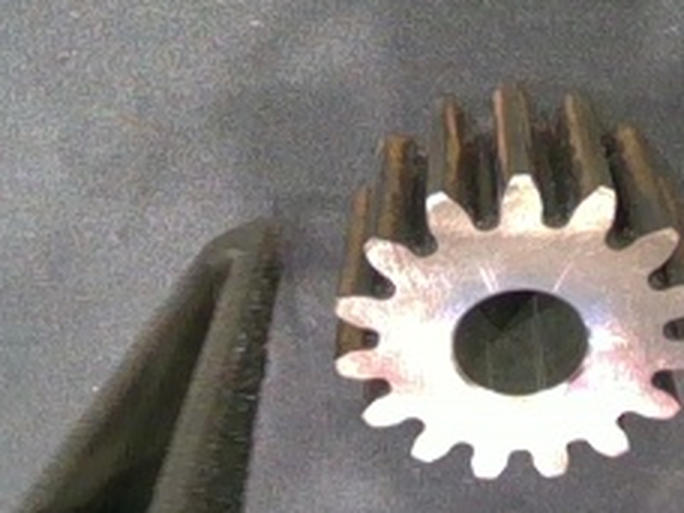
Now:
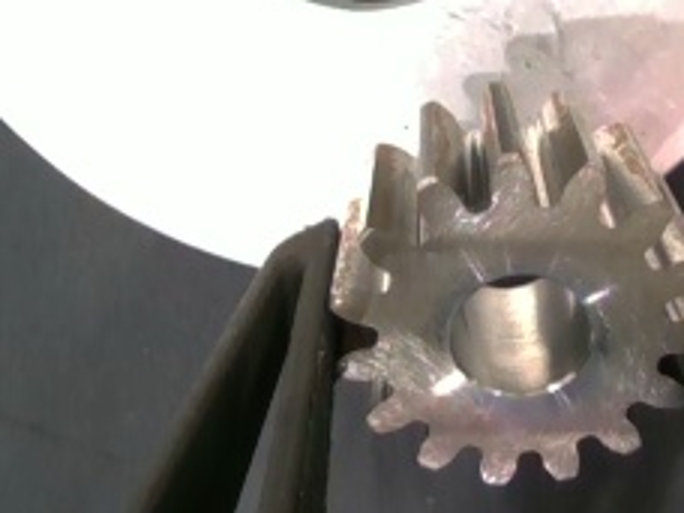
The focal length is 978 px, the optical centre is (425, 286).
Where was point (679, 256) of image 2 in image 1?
moved
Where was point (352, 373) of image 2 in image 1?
on the gripper
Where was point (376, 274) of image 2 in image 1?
moved
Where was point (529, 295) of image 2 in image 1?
moved
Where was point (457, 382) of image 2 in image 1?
moved
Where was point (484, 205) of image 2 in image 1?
moved
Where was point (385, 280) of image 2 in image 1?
moved
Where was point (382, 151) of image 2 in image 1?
moved
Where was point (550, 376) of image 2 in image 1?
moved
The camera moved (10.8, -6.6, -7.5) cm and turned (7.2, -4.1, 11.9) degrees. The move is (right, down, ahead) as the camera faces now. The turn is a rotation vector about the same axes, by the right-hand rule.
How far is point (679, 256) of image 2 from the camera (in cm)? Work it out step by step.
Match in image 1: it moved, so can't triangulate
Estimated depth ≈ 9.9 cm
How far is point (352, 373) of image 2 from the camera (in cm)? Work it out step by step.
Match in image 1: it moves with the camera, so can't triangulate
Estimated depth ≈ 10.7 cm
